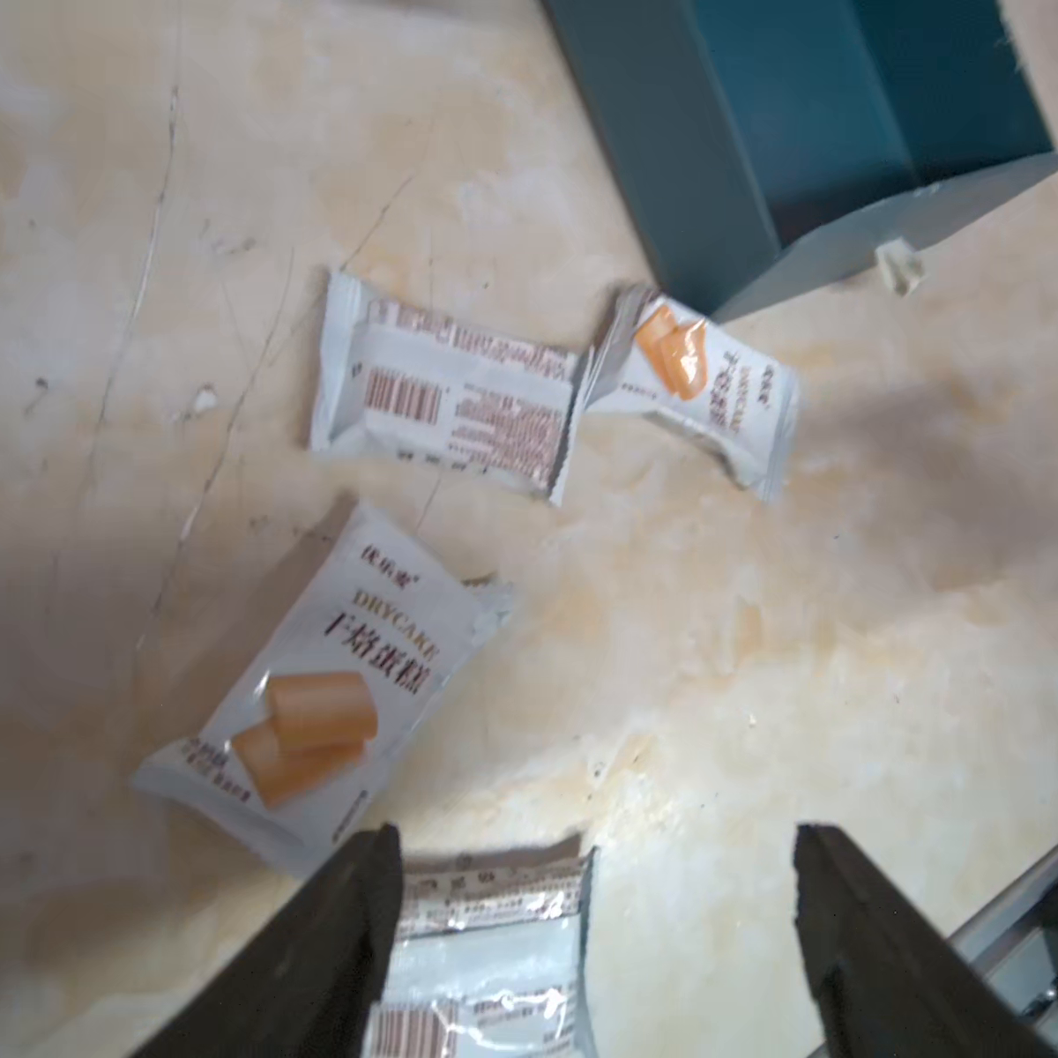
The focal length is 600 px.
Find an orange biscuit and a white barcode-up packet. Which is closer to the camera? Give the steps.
Orange biscuit: at (323, 707), depth: about 15.2 cm
White barcode-up packet: at (435, 391), depth: about 17.7 cm
Compare the depths: 15.2 < 17.7
Answer: orange biscuit
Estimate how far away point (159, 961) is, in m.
0.143
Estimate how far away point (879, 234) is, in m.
0.222
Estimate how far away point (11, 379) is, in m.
0.149
